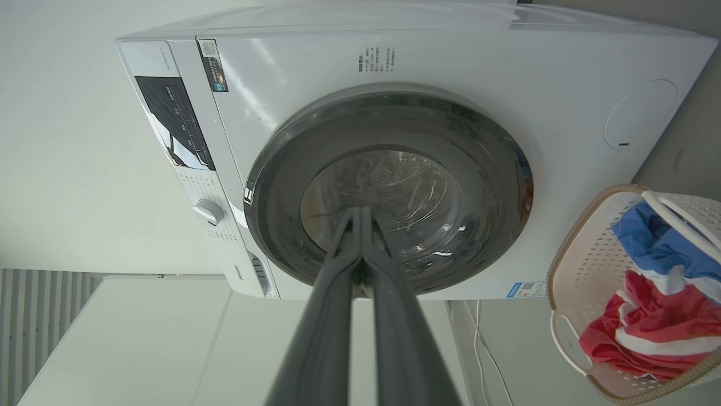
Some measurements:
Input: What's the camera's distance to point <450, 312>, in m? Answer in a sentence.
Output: Point <450, 312> has a depth from the camera of 1.442 m.
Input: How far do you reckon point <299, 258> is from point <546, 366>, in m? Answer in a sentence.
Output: Point <299, 258> and point <546, 366> sit about 0.781 m from each other.
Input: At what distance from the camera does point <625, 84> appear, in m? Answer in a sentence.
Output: From the look of it, point <625, 84> is 0.376 m from the camera.
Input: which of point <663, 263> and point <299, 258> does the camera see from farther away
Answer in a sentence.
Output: Comparing how far point <663, 263> and point <299, 258> are from the camera, the farther is point <299, 258>.
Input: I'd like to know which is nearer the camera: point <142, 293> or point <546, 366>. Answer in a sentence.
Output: Between point <142, 293> and point <546, 366>, the one closer to the camera is point <546, 366>.
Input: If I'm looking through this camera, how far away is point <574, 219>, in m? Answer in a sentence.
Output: The scene depth at point <574, 219> is 0.537 m.
